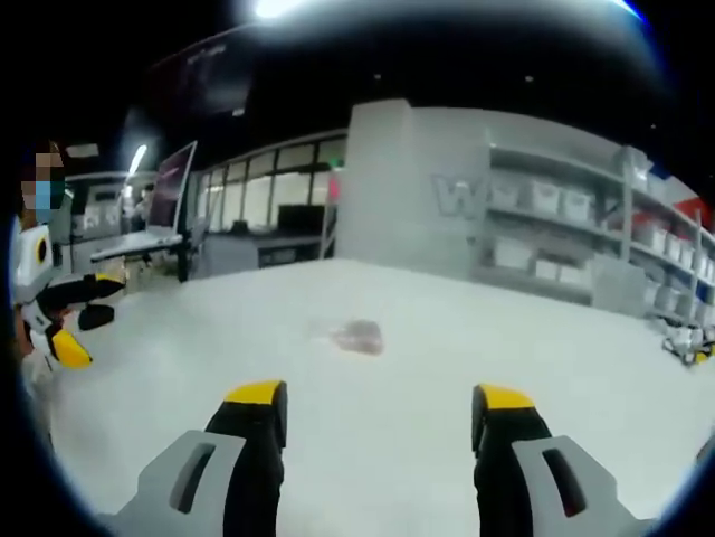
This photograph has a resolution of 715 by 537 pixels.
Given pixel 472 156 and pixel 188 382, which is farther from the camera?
pixel 472 156

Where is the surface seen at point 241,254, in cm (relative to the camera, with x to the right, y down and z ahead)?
(-130.1, -23.5, 211.2)

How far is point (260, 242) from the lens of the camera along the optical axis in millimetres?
2088

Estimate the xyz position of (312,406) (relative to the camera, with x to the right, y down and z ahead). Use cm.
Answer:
(-6.1, 13.2, 21.3)

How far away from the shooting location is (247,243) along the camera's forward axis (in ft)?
6.749

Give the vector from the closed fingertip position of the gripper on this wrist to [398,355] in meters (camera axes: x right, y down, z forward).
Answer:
(0.028, 0.060, 0.214)

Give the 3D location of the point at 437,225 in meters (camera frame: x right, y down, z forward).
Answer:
(0.659, -0.531, 2.303)

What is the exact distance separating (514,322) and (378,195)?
235.2 centimetres

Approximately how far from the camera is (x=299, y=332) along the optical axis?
0.379m

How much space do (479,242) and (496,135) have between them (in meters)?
1.196

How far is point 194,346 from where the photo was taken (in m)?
0.266

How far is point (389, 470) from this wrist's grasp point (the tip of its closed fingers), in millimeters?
100

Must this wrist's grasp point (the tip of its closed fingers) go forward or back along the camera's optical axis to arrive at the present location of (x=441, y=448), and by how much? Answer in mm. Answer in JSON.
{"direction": "forward", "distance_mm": 41}

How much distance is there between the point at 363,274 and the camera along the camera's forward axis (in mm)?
927

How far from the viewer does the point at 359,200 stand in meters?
2.716

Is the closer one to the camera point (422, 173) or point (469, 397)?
point (469, 397)

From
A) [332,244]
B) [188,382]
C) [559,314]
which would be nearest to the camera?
[188,382]

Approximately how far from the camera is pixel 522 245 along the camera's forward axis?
1.824 meters

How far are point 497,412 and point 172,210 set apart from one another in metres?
0.689

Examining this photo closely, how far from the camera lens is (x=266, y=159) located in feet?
12.892

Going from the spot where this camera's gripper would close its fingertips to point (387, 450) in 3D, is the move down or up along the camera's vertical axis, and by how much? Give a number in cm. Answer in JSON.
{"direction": "down", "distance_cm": 9.4}

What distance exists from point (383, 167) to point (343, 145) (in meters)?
1.222

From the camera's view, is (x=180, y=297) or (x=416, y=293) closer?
(x=180, y=297)

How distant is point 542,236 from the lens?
171.4cm

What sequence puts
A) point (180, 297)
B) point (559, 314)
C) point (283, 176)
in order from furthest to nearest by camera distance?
point (283, 176) > point (559, 314) > point (180, 297)

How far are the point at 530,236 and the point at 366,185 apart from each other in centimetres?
186.3

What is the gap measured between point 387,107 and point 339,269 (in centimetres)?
252.3
